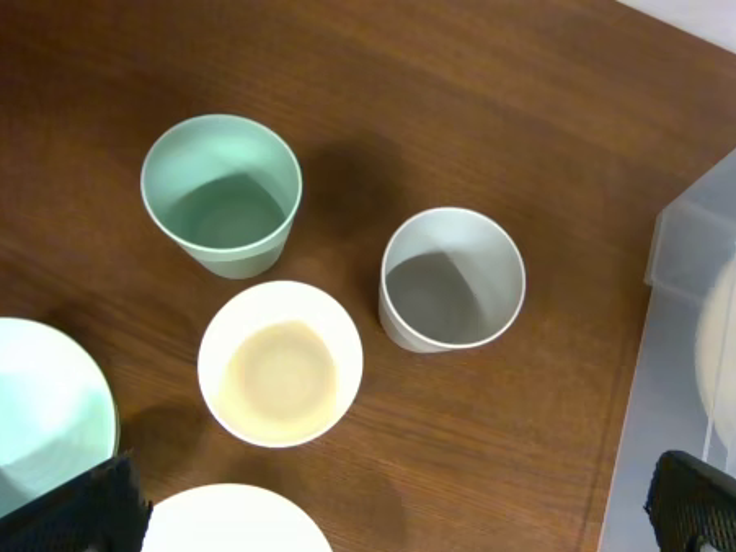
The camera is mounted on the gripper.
Tell me how wide the pale green cup at <222, 182> is. Report lengths in cm. Digits only. Answer: 8.2
